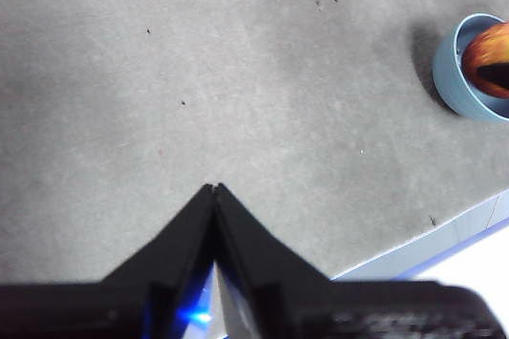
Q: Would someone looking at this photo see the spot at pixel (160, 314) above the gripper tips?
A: no
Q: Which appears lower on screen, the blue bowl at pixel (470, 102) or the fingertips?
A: the fingertips
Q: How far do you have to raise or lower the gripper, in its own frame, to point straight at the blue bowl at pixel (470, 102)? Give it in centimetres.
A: 7.5 down
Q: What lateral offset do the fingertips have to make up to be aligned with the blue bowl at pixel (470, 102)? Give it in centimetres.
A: 25.6 to the right
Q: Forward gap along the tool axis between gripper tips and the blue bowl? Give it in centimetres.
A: 30.7
